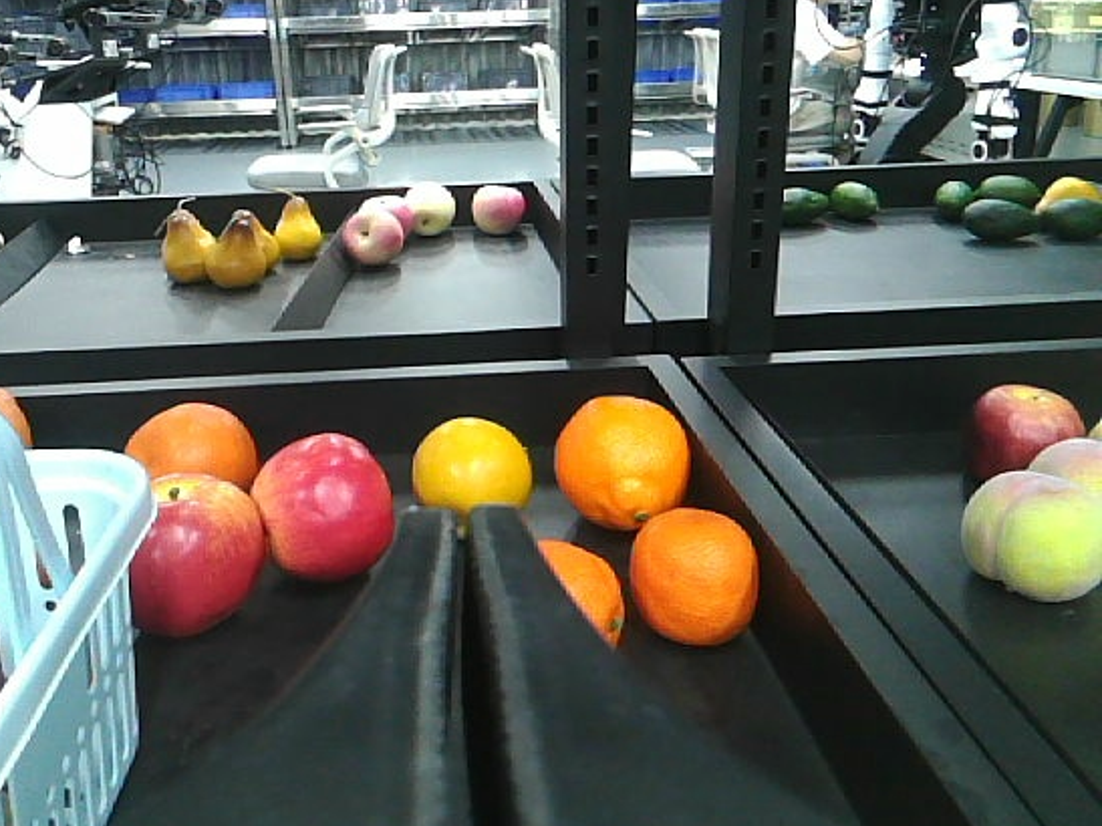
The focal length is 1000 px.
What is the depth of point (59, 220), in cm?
154.9
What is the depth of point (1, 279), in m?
1.317
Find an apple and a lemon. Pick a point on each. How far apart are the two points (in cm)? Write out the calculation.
Apple: pixel (321, 490), depth ≈ 60.9 cm
Lemon: pixel (468, 464), depth ≈ 65.4 cm
Offset in the image plane ≈ 9.1 cm
Depth offset = 65.4 - 60.9 = 4.5 cm
Total distance = √(offset in the image plane² + depth offset²) = √(9.1² + 4.5²) = 10.2 cm
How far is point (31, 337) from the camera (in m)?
1.152
